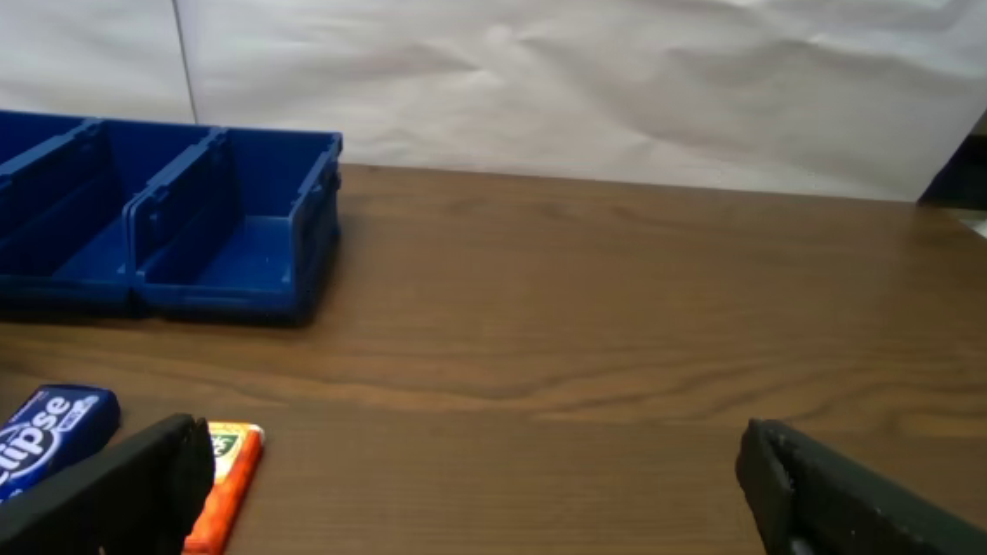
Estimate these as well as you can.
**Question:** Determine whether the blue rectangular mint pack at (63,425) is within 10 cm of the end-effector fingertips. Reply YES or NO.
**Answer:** NO.

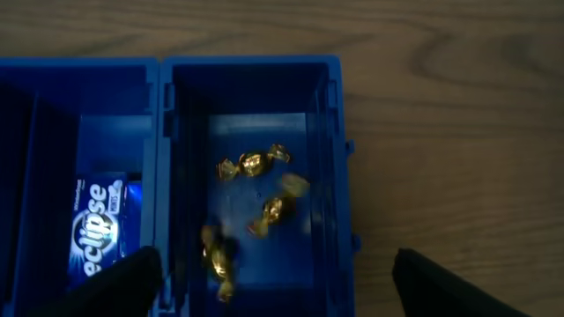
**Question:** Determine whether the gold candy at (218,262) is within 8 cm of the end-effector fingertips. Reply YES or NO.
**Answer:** NO.

